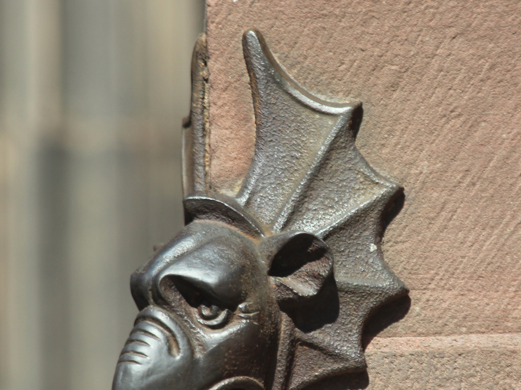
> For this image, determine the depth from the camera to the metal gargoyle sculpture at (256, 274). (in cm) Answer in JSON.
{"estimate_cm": 54.7}
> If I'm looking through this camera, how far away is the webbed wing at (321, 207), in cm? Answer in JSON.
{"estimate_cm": 57.0}
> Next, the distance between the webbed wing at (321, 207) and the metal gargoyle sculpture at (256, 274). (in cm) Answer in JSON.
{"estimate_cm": 5.2}
